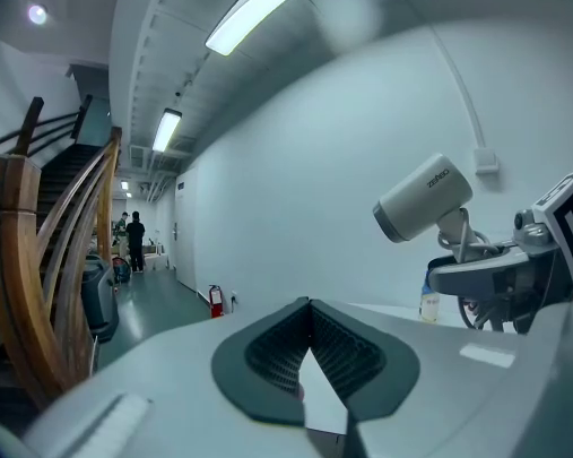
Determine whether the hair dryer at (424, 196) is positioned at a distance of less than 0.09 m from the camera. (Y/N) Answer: N
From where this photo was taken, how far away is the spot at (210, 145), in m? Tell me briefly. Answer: It's about 2.34 m away.
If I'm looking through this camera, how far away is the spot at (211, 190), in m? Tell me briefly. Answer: I'd say 2.16 m.
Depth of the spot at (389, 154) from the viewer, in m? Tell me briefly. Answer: That's 0.68 m.
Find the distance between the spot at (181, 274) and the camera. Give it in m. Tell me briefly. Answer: 3.23 m, roughly.
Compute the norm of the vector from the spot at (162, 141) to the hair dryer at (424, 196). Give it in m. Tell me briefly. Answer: Around 3.19 m, point to point.
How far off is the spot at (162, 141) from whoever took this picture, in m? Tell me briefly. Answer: Approximately 2.18 m.
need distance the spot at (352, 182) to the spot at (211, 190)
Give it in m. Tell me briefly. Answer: My estimate is 1.91 m.
